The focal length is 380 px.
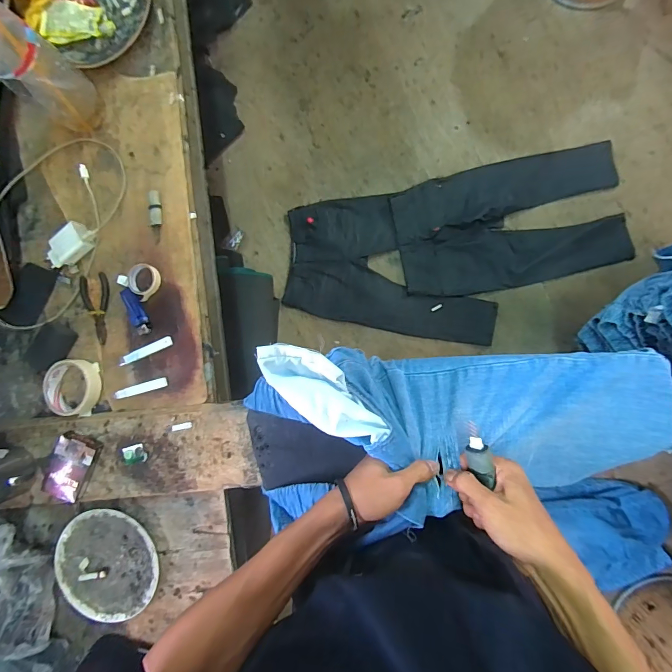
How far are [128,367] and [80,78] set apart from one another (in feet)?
1.467

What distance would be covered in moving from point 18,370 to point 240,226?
939 mm

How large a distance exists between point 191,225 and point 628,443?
677 mm

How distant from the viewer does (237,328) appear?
121.2cm

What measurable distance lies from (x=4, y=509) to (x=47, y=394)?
0.630 ft

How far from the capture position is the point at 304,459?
0.543 meters

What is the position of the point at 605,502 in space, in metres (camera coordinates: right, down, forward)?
(0.844, 0.525, 1.189)

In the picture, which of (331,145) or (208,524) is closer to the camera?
(208,524)

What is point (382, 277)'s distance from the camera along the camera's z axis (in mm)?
1356

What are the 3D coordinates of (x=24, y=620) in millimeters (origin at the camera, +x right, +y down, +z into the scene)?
(-452, 413, 535)

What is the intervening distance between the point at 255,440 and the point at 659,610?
136.3 centimetres

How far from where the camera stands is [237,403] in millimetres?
564

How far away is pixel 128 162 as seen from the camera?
0.609 metres

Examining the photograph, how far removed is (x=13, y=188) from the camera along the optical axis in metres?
0.622

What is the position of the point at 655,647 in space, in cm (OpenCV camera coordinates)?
(87.7, 85.4, 103.9)

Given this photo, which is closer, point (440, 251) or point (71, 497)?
point (71, 497)

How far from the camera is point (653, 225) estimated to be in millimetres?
1254

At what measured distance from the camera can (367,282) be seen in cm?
135.7

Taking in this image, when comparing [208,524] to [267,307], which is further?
[267,307]

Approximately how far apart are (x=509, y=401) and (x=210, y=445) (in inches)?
16.56

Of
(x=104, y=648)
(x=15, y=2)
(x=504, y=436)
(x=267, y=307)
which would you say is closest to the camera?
(x=104, y=648)

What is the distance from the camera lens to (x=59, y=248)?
1.981ft

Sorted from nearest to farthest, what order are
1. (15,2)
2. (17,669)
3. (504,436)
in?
1. (504,436)
2. (17,669)
3. (15,2)
